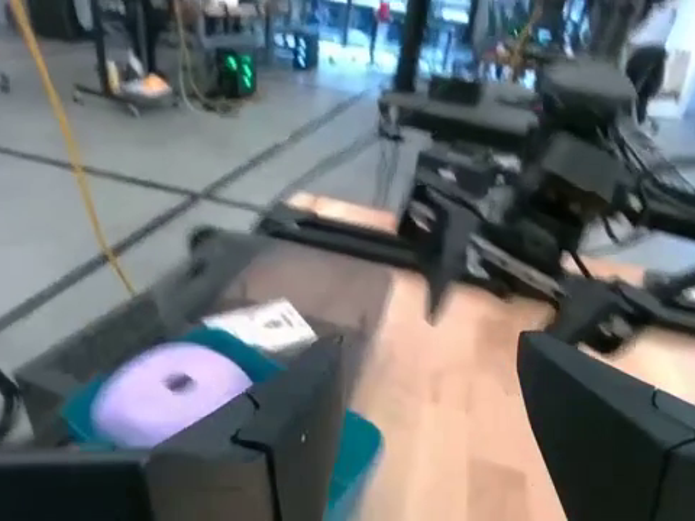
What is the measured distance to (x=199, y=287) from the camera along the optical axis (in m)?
0.48

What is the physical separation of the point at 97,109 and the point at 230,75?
116.7 centimetres

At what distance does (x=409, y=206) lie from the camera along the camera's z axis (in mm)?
338

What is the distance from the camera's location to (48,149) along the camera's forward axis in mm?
3075

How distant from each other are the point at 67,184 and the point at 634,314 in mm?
3032

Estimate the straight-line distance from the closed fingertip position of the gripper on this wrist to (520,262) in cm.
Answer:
23.2

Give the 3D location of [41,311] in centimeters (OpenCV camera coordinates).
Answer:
(-110.7, 18.7, 178.0)

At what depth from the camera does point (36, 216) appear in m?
2.39

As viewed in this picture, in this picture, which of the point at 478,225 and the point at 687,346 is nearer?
the point at 478,225

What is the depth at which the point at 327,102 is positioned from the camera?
4962 millimetres

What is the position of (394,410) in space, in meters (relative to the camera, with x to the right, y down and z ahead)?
(0.043, 0.136, 0.421)

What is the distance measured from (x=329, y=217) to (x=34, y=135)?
131.37 inches

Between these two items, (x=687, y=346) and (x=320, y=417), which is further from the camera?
(x=687, y=346)

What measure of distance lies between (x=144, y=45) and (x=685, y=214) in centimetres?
428.7

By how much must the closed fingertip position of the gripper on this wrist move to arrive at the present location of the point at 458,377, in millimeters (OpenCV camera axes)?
(94, 98, 358)

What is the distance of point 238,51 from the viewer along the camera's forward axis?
433.5cm

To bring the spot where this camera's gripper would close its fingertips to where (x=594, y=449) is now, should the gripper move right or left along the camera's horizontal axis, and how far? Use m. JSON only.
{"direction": "right", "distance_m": 0.020}

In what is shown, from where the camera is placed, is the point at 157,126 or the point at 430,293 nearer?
the point at 430,293

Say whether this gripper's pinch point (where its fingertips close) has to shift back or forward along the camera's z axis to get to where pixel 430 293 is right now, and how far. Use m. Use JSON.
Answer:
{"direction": "forward", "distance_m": 0.172}

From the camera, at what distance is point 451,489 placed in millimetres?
355

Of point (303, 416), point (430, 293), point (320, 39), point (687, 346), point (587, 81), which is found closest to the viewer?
point (303, 416)

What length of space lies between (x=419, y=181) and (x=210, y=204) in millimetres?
2486

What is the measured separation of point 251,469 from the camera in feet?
0.18

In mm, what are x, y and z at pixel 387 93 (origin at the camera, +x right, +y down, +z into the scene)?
(87, -357, 1000)

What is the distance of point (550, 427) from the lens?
8.5 centimetres

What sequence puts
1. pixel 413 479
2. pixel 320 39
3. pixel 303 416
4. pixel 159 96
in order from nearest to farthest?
1. pixel 303 416
2. pixel 413 479
3. pixel 159 96
4. pixel 320 39

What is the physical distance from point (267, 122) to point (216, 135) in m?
0.61
